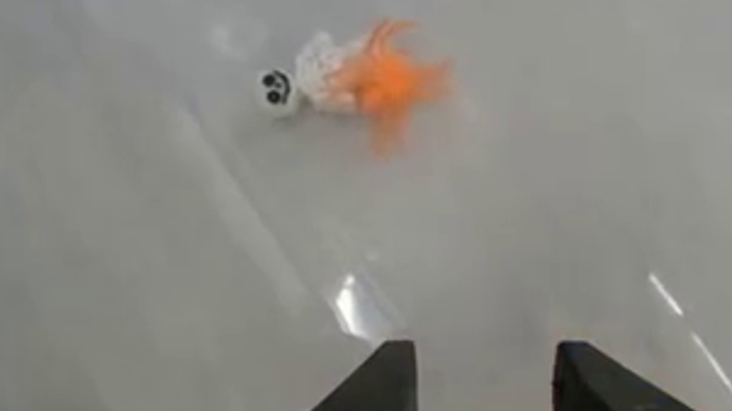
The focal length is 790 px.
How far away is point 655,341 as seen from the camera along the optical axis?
194mm

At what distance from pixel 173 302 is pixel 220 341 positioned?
0.02 m

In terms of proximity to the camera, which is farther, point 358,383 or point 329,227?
point 329,227

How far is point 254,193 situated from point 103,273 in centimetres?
4.6

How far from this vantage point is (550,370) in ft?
0.65

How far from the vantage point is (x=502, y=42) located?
8.26 inches

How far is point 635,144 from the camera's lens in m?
0.20

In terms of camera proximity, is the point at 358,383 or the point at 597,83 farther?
the point at 597,83

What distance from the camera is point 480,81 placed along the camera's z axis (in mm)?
209

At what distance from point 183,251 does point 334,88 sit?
59 millimetres

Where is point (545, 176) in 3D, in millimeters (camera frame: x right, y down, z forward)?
(47, -7, 204)

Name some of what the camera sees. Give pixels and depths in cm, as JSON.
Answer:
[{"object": "white-and-orange trinket", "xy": [348, 71], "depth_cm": 20.5}]

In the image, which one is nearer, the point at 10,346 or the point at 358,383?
the point at 358,383

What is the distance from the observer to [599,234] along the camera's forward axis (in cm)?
20.0

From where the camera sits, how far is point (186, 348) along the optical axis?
0.692 feet

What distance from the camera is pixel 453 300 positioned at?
203mm

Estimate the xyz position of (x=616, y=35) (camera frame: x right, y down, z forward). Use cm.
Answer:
(6.6, -4.5, 20.6)

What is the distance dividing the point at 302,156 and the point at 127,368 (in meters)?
0.07
